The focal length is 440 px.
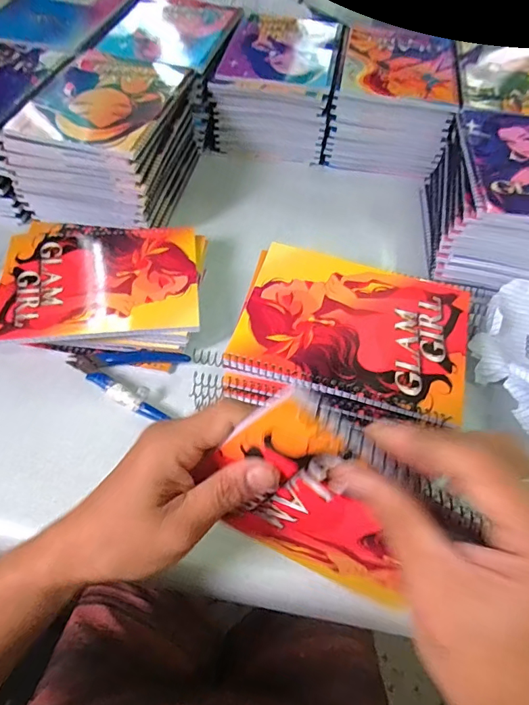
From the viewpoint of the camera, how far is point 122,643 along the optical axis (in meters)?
0.425

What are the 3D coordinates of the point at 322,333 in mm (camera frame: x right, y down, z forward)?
(51, -17, 386)

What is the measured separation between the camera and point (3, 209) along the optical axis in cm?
53.0

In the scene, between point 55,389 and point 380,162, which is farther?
point 380,162

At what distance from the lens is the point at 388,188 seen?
24.11 inches

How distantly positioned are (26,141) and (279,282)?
1.023 ft

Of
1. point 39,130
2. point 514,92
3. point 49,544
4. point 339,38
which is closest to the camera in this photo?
point 49,544

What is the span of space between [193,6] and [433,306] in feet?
1.958

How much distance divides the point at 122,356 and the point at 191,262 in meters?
0.123

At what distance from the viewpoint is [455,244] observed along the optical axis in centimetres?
46.7

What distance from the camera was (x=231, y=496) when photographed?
0.720ft

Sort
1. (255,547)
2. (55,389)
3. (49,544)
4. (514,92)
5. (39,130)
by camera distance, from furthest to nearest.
1. (514,92)
2. (39,130)
3. (55,389)
4. (255,547)
5. (49,544)

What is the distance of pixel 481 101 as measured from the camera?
1.768ft

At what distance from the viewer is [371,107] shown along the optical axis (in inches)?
22.15

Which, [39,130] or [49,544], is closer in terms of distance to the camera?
[49,544]

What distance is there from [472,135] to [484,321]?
0.222 metres

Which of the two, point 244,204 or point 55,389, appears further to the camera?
point 244,204

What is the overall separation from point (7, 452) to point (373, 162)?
573 mm

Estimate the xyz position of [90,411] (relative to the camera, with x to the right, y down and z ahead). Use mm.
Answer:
(-161, 55, 406)

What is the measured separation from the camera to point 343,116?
57.5cm

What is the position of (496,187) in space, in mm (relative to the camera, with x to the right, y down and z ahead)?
(233, -166, 440)

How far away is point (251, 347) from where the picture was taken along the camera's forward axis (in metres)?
0.372

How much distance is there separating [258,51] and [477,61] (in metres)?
0.297
